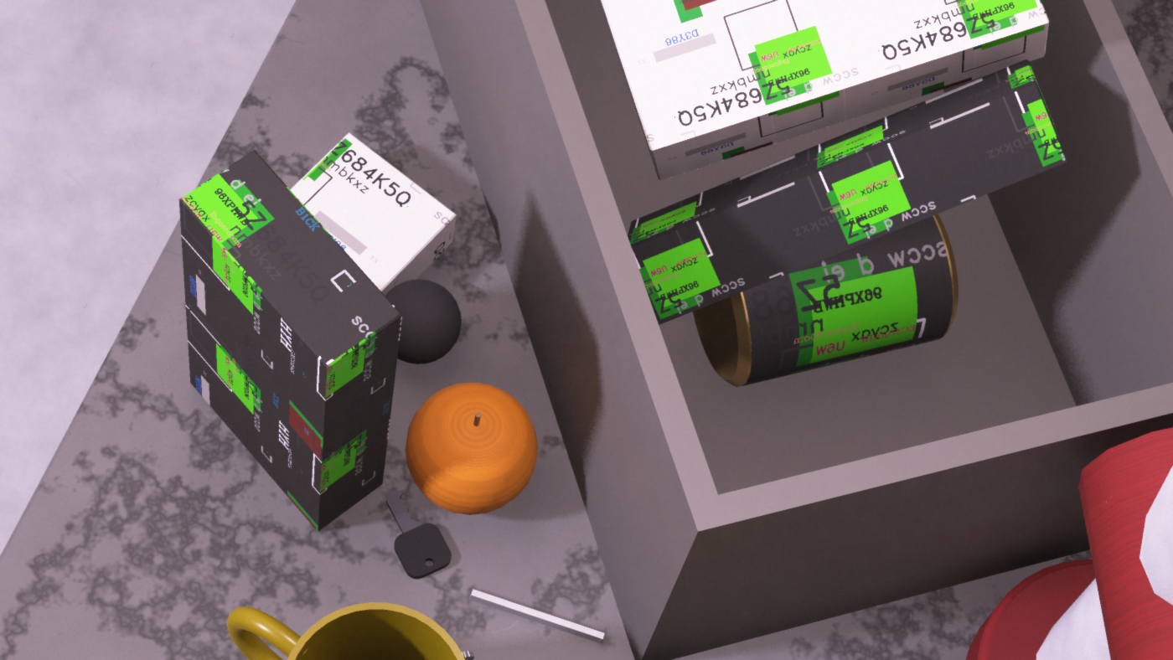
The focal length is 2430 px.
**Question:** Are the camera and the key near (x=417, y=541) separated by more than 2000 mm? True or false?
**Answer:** False.

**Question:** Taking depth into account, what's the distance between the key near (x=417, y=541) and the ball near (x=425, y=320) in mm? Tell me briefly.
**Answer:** 101 mm or so.

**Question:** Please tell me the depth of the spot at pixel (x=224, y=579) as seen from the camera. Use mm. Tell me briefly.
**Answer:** Somewhere near 1091 mm.

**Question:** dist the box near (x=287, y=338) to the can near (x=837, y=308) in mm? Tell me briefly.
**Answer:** Around 275 mm, point to point.

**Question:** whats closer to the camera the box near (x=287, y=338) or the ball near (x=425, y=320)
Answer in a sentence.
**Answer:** The nearer one is the box.

